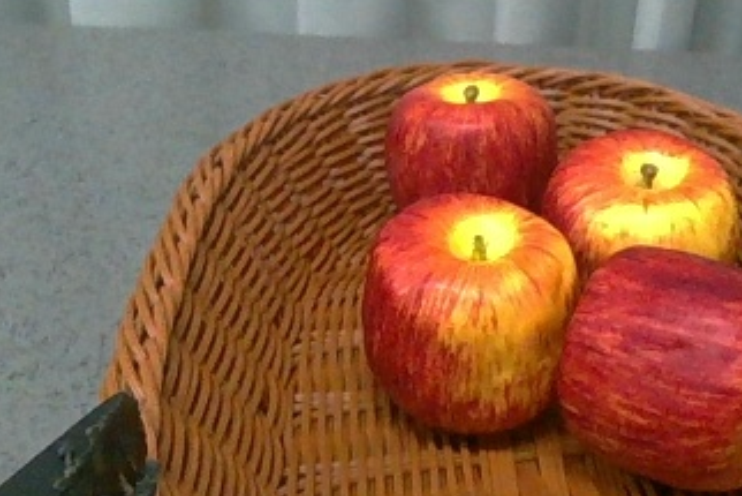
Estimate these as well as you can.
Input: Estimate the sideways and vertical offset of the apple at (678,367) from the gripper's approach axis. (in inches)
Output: The gripper should go 2.2 in right and 3.5 in down.
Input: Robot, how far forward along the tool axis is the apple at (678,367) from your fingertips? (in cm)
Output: Still 11.1 cm.
